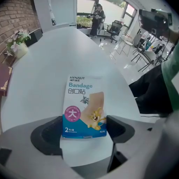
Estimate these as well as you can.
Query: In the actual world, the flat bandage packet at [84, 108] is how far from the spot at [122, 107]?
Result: 106 mm
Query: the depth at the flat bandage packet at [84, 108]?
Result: 87 mm
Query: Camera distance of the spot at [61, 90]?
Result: 131 mm
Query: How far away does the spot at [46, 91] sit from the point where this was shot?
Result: 125 mm
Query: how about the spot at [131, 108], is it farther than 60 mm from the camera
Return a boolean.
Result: true
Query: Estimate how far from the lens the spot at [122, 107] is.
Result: 128 mm
